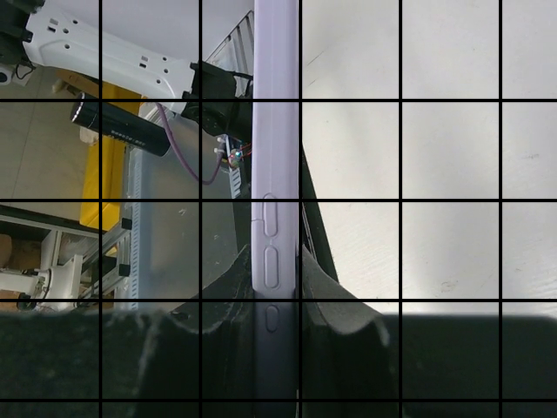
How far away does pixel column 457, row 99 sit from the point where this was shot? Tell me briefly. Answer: It's about 359 millimetres away.
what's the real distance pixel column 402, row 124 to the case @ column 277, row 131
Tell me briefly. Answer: Somewhere around 342 millimetres.
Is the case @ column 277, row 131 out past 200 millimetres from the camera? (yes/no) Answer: no
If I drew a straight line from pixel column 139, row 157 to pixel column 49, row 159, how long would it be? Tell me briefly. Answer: approx 1763 millimetres
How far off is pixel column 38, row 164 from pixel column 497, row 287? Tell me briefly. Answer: They're about 2599 millimetres apart.
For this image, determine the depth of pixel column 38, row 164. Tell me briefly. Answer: Maybe 2174 millimetres.
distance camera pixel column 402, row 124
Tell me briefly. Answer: 395 millimetres.
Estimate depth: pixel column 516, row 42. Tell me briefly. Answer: Depth: 333 millimetres.
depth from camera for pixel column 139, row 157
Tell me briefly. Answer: Roughly 903 millimetres from the viewpoint.
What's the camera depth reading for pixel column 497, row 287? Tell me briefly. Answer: Approximately 292 millimetres.
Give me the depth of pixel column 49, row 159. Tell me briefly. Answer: Maybe 2222 millimetres.
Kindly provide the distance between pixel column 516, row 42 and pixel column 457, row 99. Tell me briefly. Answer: Straight line: 71 millimetres.
